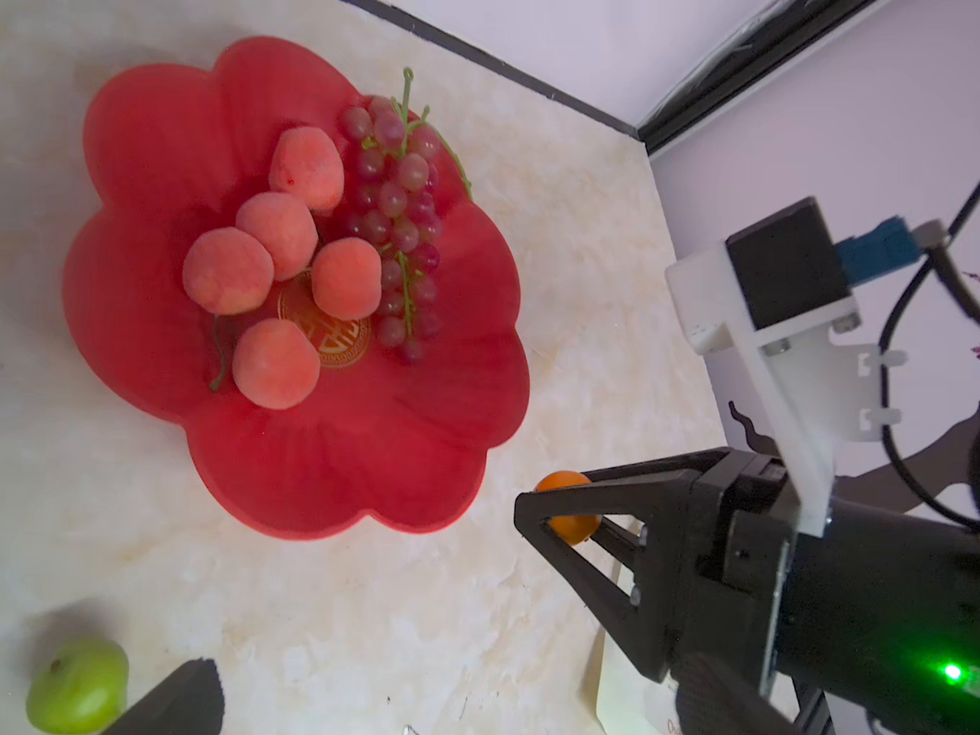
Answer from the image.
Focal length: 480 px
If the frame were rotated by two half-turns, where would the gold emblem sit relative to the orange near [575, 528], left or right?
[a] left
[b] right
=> a
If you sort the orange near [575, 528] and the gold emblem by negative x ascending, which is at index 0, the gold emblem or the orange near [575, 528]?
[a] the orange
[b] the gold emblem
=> a
